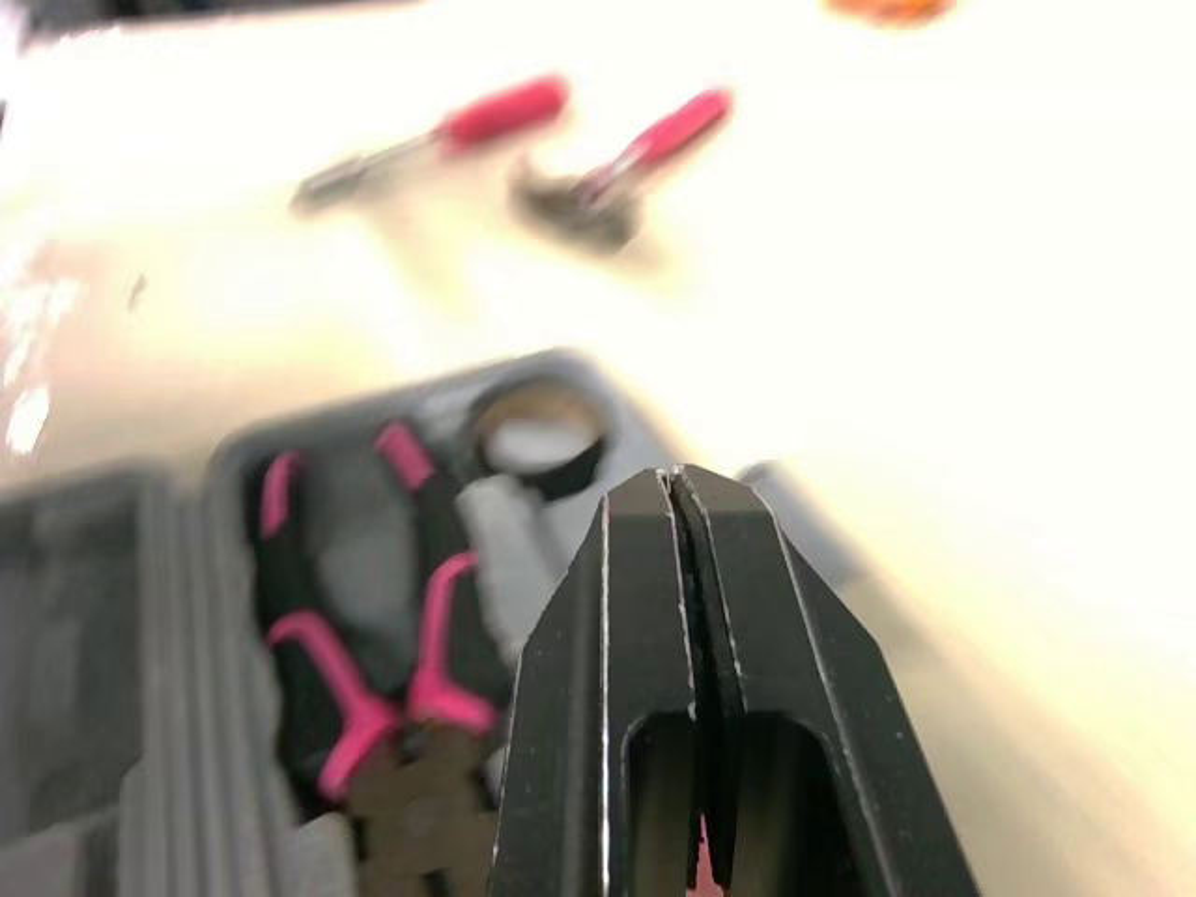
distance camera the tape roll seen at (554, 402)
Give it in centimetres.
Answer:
23.1 centimetres
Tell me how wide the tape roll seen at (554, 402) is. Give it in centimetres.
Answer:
4.3 centimetres
